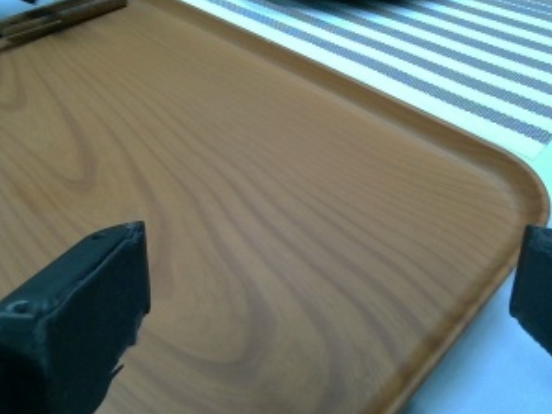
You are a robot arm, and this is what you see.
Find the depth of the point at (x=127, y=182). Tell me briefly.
Looks like 0.201 metres.
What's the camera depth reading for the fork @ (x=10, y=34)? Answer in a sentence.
I'd say 0.310 metres.
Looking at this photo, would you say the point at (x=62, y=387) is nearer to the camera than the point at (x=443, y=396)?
yes
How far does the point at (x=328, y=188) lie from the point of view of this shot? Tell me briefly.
Maybe 0.187 metres.
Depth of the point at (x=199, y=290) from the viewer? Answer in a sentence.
The depth is 0.157 metres.
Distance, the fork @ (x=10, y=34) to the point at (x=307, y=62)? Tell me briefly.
Close to 0.232 metres.
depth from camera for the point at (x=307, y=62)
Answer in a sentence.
I'd estimate 0.247 metres.
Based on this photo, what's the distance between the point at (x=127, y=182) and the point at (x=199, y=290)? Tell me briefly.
About 0.076 metres, straight-line.
